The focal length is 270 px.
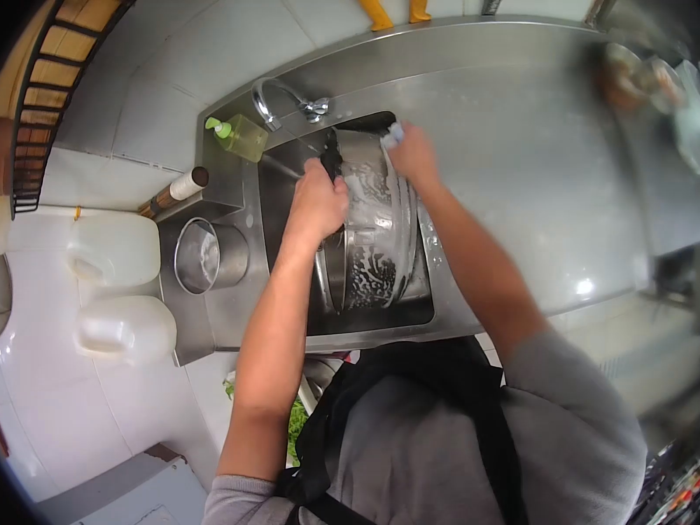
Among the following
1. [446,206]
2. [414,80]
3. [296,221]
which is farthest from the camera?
[414,80]

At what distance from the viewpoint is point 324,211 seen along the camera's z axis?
299mm

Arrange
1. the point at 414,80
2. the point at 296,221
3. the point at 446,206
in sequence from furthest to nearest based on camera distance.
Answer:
the point at 414,80
the point at 446,206
the point at 296,221

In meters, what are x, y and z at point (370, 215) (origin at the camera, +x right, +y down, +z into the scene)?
(0.031, -0.072, 0.411)

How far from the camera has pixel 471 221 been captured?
0.311 meters

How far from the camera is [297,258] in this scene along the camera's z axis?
0.944 ft

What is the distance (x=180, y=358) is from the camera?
578 mm

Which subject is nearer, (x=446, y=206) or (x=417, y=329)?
(x=446, y=206)

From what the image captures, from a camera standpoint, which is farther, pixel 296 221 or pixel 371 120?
pixel 371 120

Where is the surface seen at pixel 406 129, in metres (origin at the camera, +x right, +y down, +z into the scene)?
(0.089, -0.218, 0.395)

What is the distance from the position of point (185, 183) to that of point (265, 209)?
0.221 meters

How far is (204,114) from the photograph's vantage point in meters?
0.499

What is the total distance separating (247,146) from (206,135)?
10.8cm

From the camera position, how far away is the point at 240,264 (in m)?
0.614

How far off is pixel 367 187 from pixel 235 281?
40.0 cm

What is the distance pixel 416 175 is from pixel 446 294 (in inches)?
9.90

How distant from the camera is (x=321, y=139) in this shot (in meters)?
0.596

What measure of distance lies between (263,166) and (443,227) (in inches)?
19.26

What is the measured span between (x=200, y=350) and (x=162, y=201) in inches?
16.23

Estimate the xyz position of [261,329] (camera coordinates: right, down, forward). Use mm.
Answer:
(-100, 75, 288)

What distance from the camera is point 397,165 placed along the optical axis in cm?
39.4

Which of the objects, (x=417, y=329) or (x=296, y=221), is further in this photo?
(x=417, y=329)

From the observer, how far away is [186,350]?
1.987 feet
